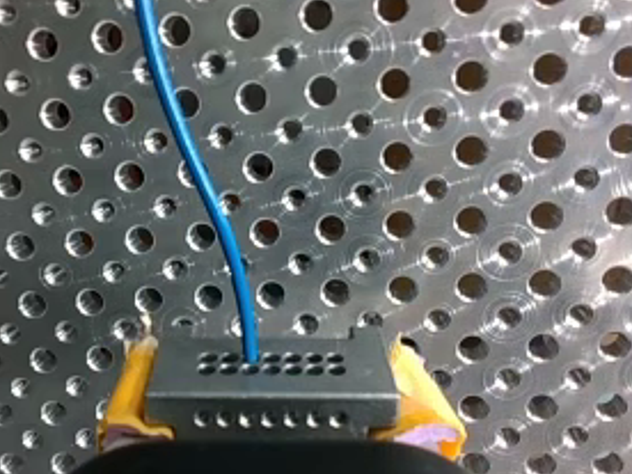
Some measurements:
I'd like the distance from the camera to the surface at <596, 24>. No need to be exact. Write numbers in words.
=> seven inches
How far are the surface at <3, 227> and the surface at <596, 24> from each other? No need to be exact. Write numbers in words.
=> seven inches
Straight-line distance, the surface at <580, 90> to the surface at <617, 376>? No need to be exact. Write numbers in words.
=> three inches
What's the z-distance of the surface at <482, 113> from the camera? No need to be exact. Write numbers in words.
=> eight inches
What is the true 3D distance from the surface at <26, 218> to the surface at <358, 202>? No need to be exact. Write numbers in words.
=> four inches
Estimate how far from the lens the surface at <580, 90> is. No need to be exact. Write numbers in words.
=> eight inches
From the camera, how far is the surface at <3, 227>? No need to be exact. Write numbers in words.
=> eight inches
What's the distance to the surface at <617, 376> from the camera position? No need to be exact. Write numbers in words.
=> eight inches
